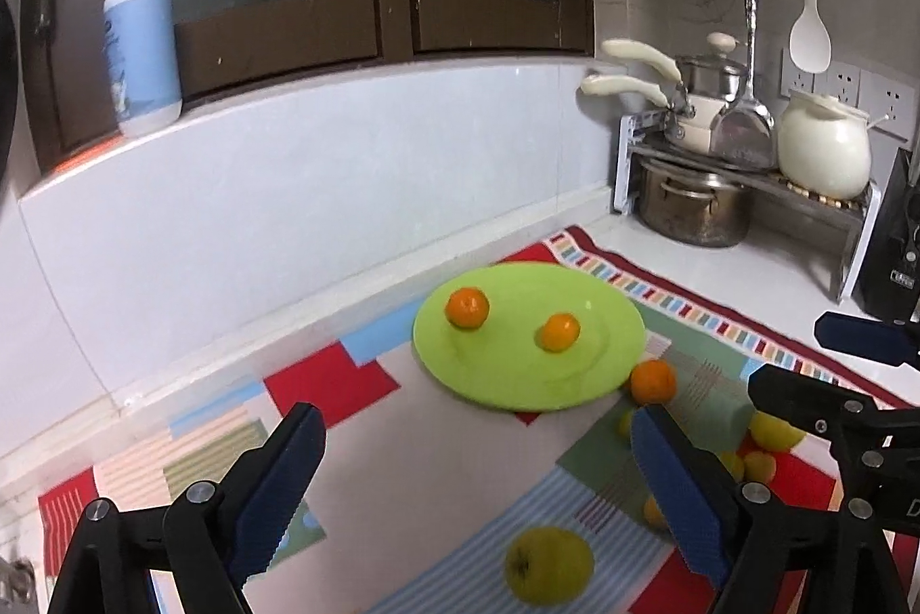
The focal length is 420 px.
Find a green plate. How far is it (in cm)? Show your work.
Pixel: (495, 366)
Edge pixels: (413, 336), (644, 336)
Span in the image = 644 - 413 = 231 px
Physical span ~ 21.8 cm
Distance = focal length * physical span / span in the image = 420 * 21.8 / 231 = 39.6 cm
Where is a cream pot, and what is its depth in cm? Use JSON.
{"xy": [819, 131], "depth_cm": 35.7}
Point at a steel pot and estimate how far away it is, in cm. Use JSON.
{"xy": [684, 204], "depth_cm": 53.5}
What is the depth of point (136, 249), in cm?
24.3
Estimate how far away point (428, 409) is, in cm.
33.3
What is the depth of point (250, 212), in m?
0.305
